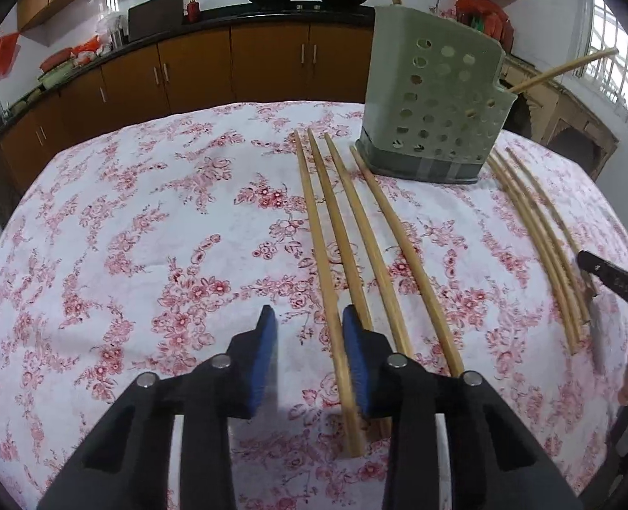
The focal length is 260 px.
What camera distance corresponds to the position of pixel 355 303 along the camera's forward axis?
138mm

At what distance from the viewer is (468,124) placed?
0.163m

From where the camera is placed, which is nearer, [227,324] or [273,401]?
[273,401]

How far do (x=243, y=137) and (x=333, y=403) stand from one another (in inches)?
9.73

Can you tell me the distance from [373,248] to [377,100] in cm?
12.1

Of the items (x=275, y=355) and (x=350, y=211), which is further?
(x=350, y=211)

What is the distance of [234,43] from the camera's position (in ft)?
2.859

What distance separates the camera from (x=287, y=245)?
0.159 metres

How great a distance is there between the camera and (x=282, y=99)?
118.2cm

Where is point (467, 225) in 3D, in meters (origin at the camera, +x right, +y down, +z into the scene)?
(0.125, -0.023, 0.181)

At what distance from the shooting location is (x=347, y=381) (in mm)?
112

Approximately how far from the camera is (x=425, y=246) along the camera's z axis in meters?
0.165

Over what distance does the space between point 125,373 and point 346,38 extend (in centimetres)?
142.1

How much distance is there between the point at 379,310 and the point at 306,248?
0.190 ft

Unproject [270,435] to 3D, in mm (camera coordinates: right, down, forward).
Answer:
(-19, 83, 95)

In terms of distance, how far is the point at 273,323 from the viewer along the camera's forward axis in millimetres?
115

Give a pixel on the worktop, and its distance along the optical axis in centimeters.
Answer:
[144, 250], 14.9 centimeters

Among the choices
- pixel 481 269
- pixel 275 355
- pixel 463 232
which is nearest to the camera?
pixel 275 355
